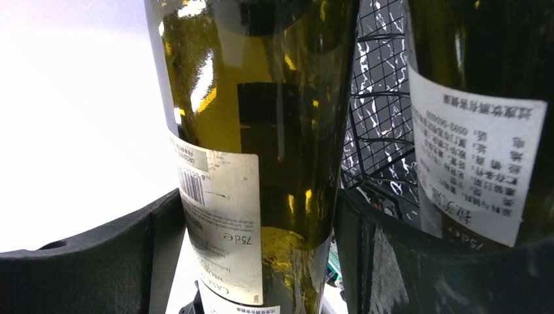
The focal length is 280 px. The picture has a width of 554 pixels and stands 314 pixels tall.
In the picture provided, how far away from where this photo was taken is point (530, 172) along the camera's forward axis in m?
0.062

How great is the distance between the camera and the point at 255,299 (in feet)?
0.393

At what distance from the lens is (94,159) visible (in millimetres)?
682

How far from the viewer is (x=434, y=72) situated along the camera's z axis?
7.2 cm

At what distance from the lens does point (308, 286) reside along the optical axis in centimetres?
12.5

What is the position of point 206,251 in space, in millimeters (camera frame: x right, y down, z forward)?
(-29, 37, 115)

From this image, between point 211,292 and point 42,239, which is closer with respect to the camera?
point 211,292

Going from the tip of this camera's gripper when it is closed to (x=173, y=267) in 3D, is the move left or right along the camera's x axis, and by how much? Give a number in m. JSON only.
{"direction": "left", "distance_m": 0.036}

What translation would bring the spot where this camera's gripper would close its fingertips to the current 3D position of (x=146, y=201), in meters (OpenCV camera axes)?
(-0.345, 0.095, 0.608)

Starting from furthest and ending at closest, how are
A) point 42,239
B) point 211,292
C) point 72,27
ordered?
point 42,239, point 72,27, point 211,292

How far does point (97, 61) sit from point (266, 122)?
2.312 feet

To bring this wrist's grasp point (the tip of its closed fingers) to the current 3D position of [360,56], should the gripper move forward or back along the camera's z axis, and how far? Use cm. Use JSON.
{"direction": "forward", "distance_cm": 22.6}

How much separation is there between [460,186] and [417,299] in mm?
35

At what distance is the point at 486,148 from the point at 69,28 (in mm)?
769

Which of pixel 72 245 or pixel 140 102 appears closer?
pixel 72 245

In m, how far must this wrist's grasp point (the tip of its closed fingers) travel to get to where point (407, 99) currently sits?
0.273

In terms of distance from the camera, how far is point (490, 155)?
66 mm

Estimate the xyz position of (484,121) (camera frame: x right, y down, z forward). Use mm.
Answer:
(47, -9, 63)

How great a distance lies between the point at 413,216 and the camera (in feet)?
1.608

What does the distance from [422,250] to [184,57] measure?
79 millimetres

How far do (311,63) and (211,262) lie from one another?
0.086 m

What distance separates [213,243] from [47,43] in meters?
0.716

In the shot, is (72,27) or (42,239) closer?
(72,27)

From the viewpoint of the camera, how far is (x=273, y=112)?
0.084 meters

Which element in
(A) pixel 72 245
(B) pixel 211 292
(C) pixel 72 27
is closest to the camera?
(A) pixel 72 245

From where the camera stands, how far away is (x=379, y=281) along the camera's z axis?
0.083 meters

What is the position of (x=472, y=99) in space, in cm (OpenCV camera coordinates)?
(4.4, -1.4, 6.3)
